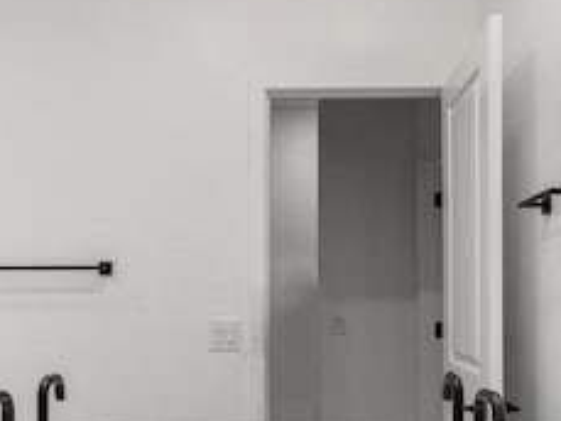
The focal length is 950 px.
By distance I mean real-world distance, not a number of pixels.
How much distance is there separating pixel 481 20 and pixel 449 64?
0.08 m

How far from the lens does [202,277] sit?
1506mm

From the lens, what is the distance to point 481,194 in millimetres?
1518

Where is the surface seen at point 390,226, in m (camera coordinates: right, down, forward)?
(0.18, 0.03, 1.54)

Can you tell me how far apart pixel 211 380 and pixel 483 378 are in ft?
1.40

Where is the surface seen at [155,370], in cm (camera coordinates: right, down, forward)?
(-20, 25, 148)

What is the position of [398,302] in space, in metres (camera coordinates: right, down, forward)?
(0.19, 0.15, 1.53)

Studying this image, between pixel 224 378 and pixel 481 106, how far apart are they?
0.58 meters

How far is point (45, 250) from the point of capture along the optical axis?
1494 millimetres

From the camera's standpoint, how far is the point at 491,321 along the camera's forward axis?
1.48m

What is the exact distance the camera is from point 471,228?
5.01ft

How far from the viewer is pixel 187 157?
1.53 m

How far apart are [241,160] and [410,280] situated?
0.34 meters

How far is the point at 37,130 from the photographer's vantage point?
1512 mm

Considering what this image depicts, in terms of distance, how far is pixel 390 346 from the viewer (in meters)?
1.49

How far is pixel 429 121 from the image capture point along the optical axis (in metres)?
1.55

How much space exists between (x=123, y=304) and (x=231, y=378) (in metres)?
0.20

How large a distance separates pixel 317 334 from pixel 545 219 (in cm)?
40
